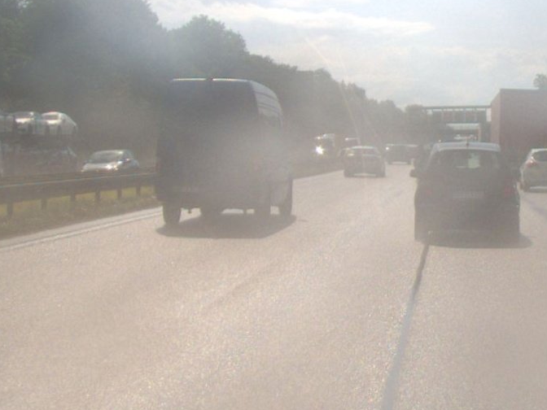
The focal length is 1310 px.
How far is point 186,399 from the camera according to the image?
8.26m

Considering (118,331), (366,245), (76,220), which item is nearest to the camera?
(118,331)

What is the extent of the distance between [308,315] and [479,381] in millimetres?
3646

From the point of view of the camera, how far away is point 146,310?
12.8 meters

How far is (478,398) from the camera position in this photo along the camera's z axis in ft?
27.0

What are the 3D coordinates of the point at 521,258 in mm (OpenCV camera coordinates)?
(3384, 712, 17836)

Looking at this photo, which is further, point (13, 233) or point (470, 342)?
point (13, 233)

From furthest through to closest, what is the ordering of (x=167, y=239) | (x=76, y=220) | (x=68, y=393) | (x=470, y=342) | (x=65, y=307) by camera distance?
(x=76, y=220) > (x=167, y=239) > (x=65, y=307) > (x=470, y=342) > (x=68, y=393)

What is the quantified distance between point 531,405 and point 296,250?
11.7 metres

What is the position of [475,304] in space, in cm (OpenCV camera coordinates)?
(198, 94, 1285)

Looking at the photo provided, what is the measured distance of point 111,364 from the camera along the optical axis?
9587 millimetres

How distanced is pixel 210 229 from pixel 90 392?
15.6 metres

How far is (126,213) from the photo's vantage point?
2953cm

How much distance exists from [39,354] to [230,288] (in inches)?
178

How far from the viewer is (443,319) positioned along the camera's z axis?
11.7 metres

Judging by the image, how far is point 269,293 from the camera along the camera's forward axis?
14185 mm

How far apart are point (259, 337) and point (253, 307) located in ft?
6.12

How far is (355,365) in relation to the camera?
371 inches

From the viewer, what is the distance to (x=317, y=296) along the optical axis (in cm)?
1354

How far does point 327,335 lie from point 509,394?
278 cm

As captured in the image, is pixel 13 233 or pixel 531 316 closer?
pixel 531 316

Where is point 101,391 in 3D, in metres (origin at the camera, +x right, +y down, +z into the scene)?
(-1.05, 1.10, 8.47)

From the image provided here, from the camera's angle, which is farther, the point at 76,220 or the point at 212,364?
the point at 76,220
